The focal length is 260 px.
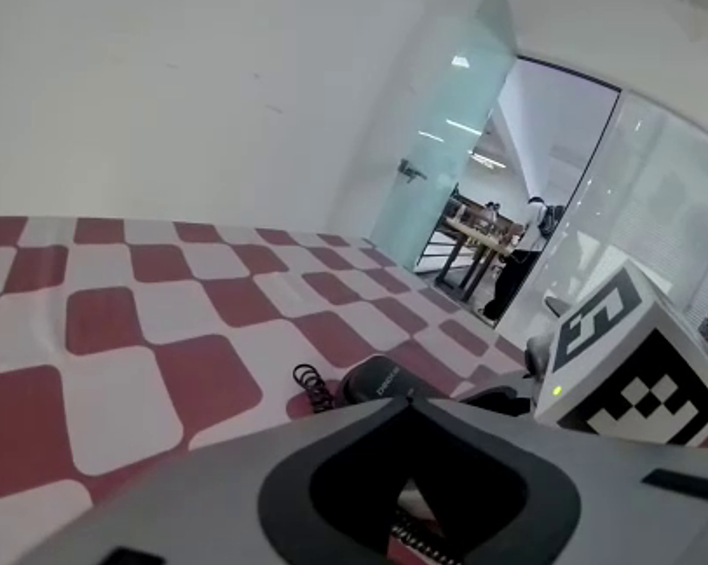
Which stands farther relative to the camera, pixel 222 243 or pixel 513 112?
pixel 513 112

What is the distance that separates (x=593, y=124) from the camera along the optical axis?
4.384 feet

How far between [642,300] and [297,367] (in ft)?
0.799

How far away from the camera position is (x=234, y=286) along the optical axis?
0.305 metres

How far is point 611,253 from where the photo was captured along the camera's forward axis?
132.3 centimetres

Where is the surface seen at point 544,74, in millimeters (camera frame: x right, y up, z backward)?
(1551, 1812, -1484)

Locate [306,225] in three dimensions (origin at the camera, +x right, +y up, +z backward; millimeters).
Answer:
(-238, 274, -1284)

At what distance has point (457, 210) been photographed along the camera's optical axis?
2802 millimetres

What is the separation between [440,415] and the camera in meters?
0.088

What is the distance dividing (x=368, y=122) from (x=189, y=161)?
2.600ft

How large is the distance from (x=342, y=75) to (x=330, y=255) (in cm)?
88.7

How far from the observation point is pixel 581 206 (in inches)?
55.61

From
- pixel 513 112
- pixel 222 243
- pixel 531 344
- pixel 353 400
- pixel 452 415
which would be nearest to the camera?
pixel 452 415

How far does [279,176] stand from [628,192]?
7.208 ft

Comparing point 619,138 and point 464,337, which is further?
point 619,138

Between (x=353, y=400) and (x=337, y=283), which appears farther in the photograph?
(x=337, y=283)

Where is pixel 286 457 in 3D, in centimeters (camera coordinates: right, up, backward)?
(-1.9, -4.5, -6.3)

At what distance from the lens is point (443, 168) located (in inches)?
68.36

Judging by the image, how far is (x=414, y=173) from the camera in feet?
4.547

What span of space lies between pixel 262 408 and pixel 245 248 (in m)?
0.268

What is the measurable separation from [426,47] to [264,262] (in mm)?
1392

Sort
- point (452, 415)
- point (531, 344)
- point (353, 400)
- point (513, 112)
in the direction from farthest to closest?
1. point (513, 112)
2. point (353, 400)
3. point (531, 344)
4. point (452, 415)

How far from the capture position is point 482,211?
2827mm
